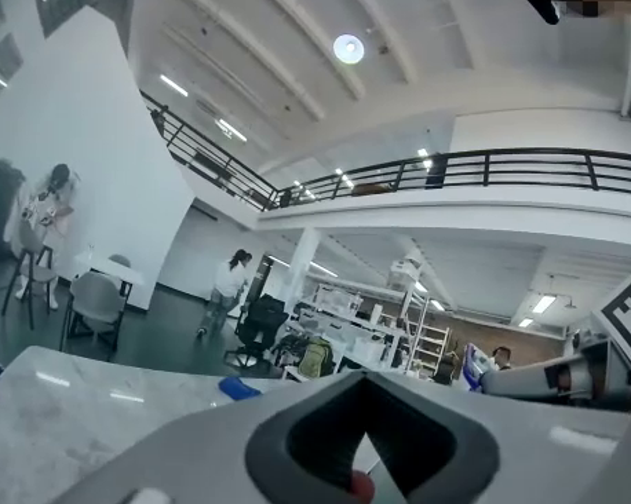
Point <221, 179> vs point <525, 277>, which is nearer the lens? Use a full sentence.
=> Of point <221, 179> and point <525, 277>, the shallower in depth is point <525, 277>.
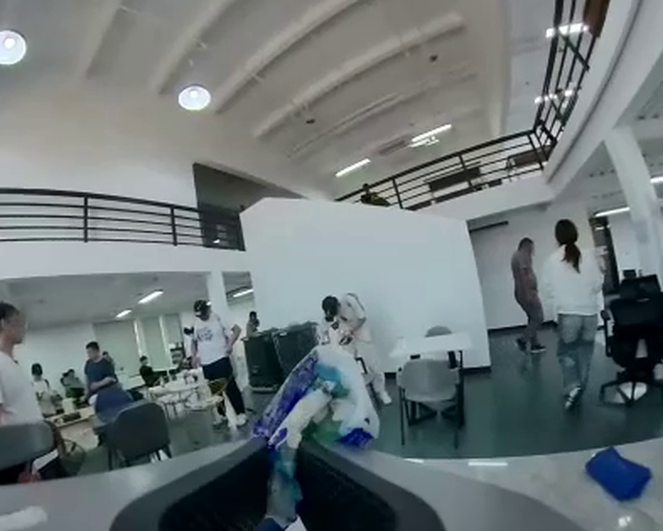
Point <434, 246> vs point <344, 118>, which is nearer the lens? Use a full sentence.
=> Of point <434, 246> and point <344, 118>, the shallower in depth is point <434, 246>.
